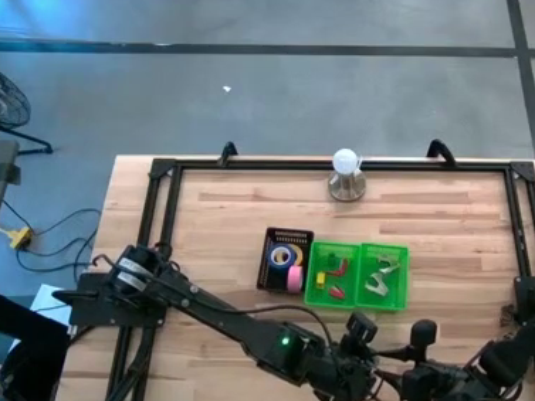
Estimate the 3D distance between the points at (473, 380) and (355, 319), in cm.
21.3
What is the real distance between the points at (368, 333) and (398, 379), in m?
0.142
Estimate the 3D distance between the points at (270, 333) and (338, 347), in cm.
15.5
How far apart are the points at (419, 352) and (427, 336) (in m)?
0.037
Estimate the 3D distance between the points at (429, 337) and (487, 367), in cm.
11.3
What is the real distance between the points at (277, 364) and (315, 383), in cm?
6.5
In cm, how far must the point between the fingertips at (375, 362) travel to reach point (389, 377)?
4.0
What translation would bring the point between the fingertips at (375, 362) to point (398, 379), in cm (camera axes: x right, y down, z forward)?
4.0, 2.6, -2.1
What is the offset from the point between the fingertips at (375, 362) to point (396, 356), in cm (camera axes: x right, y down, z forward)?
3.5, -2.1, -3.7
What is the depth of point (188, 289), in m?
0.652
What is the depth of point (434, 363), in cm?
79.9
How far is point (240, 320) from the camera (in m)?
0.667
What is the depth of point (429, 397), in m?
0.760
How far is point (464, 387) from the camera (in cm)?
70.9
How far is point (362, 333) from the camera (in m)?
0.765
